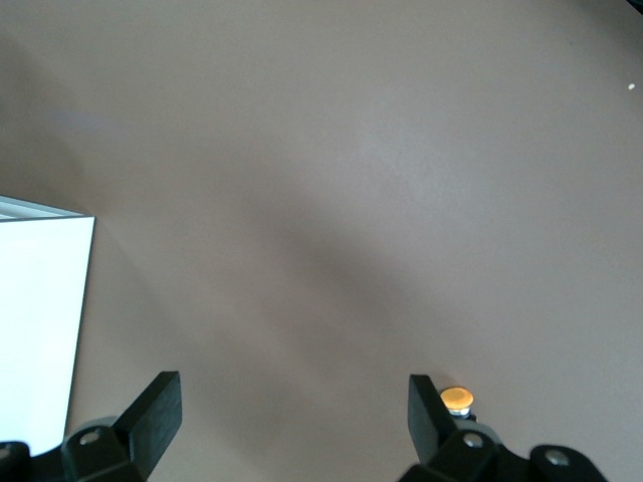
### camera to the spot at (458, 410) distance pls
45.8 cm.

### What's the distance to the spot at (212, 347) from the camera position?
52.4 cm.

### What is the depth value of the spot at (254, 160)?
48.6 cm.

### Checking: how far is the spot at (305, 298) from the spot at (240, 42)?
32.7 cm.

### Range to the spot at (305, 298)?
49.9 cm.

